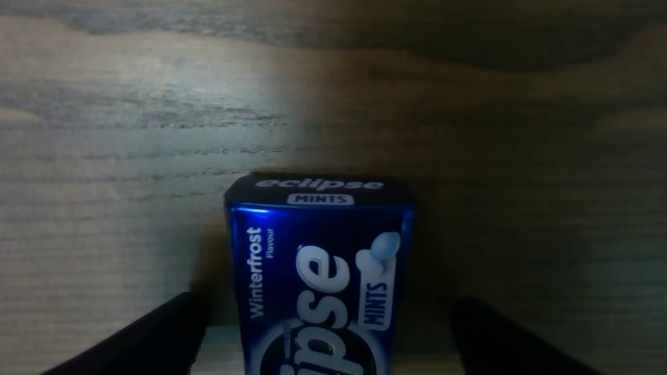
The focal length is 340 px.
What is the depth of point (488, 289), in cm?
9.9
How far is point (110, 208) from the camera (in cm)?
8.7
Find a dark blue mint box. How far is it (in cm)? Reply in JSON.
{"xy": [320, 276], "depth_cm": 7.0}
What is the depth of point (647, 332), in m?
0.105
